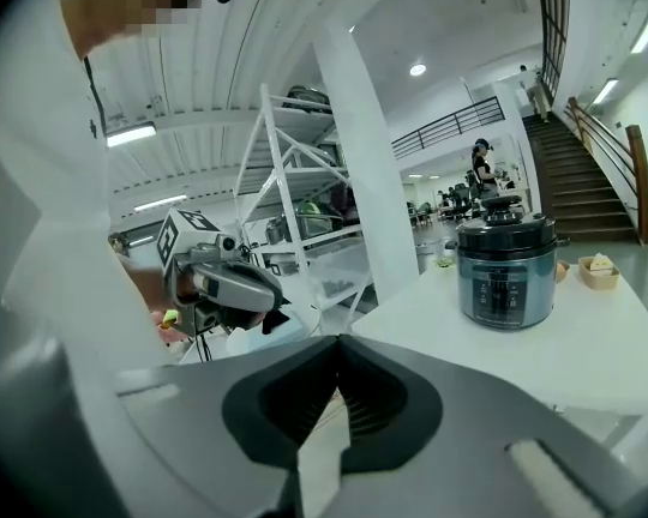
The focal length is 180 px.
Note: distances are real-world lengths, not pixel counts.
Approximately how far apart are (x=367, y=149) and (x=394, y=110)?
6.721 meters

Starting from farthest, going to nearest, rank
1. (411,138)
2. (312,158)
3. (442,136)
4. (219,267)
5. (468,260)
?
(411,138) → (442,136) → (312,158) → (468,260) → (219,267)

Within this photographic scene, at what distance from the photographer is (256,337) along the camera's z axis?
76.9 cm

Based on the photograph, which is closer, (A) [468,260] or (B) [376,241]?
(A) [468,260]

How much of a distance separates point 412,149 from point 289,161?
651.6cm

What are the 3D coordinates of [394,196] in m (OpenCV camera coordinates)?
(0.437, -0.396, 1.047)

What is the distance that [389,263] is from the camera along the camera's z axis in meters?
1.099

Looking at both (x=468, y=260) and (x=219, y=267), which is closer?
(x=219, y=267)

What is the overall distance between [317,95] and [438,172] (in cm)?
643.5

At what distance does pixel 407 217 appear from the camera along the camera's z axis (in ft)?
3.615

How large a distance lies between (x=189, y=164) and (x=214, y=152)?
2.007ft

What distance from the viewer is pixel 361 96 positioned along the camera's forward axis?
91.8cm

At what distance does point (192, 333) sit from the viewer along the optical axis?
0.208m

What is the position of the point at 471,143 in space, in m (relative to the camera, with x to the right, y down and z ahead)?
(4.518, -3.605, 3.963)

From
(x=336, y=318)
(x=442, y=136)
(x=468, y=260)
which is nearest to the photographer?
(x=468, y=260)

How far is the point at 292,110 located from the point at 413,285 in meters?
1.231

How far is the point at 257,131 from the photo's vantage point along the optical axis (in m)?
1.063

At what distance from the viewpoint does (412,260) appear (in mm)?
1135

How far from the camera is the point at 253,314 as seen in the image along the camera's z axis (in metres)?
0.224

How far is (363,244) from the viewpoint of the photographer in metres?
1.269

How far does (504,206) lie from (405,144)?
23.703ft

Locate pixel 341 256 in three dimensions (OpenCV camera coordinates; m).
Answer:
(0.115, -0.020, 1.204)

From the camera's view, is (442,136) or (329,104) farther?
(442,136)
